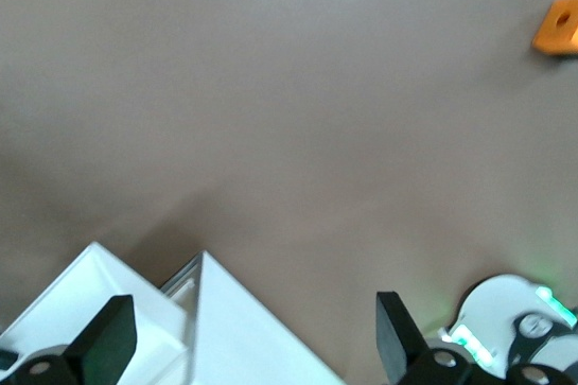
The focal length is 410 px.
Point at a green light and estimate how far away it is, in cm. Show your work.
Position in the image: (545, 293)
Opposite edges: (538, 287), (576, 321)
Apparent size = √((576 − 538)² + (321 − 287)²) = 51 px
Actual size ≈ 9.0 cm
Depth = focal length × actual size / apparent size = 410 × 9.0 / 51 = 72.4 cm
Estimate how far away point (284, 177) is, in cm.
60.8
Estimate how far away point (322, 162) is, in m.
0.611
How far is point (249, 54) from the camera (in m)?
0.566
